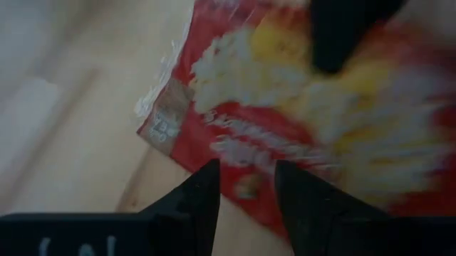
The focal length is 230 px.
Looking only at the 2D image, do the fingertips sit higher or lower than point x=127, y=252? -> Higher.
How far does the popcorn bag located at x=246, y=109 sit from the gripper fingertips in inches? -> Around 1.4 inches.
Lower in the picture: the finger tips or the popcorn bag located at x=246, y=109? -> The finger tips.
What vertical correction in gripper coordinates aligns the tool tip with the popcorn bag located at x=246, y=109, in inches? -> 0.9 inches up.
